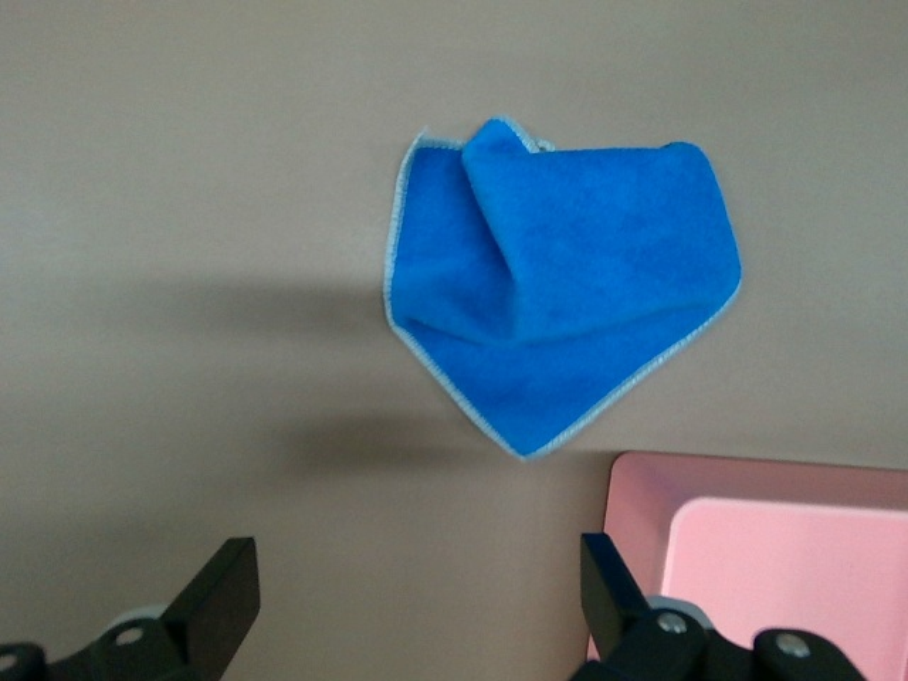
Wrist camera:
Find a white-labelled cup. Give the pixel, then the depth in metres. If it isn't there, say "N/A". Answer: N/A
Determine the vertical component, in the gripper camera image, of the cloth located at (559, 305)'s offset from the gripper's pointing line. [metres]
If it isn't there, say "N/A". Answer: 0.064 meters up
